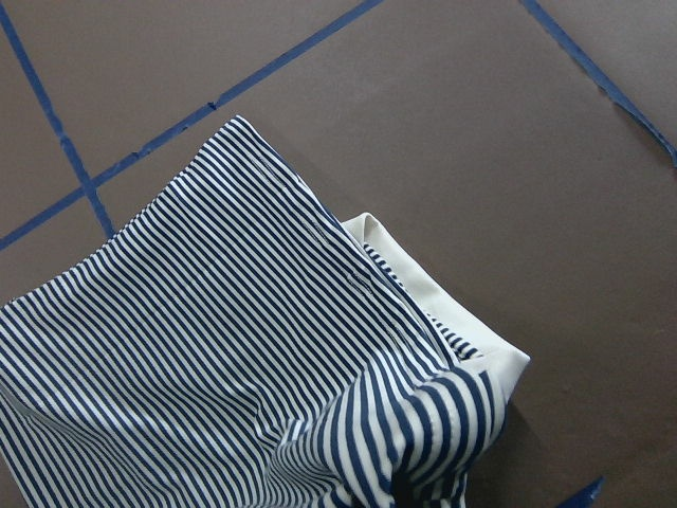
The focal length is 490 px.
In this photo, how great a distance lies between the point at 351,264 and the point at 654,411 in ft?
0.723

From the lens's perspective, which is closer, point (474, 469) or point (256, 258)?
point (474, 469)

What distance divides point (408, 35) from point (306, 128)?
0.118 metres

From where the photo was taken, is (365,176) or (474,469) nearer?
(474,469)

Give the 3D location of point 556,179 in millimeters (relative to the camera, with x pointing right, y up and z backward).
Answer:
(161, 54, -363)

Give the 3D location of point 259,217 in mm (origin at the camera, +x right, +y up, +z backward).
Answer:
(-62, 27, -376)

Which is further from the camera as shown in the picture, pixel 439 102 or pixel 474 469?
pixel 439 102

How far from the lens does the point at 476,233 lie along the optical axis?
0.361m

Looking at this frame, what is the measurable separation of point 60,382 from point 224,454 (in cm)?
14.3

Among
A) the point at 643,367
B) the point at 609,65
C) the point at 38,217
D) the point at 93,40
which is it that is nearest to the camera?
the point at 643,367

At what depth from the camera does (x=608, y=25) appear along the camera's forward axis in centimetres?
38.6

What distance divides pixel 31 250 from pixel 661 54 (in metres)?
0.533

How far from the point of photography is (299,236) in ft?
1.208

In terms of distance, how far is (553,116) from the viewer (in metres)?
0.375

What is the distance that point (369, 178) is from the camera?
1.262 ft

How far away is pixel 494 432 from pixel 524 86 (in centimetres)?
26.3

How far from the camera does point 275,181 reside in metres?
0.383

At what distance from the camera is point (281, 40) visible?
1.407ft

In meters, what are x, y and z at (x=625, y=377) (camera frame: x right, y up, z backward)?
(0.189, -0.083, -0.323)

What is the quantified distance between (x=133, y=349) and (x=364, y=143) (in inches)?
9.41

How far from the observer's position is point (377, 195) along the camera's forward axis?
0.380 m

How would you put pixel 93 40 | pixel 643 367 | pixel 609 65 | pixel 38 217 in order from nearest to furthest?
pixel 643 367 → pixel 609 65 → pixel 38 217 → pixel 93 40

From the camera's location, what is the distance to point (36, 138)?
444 millimetres
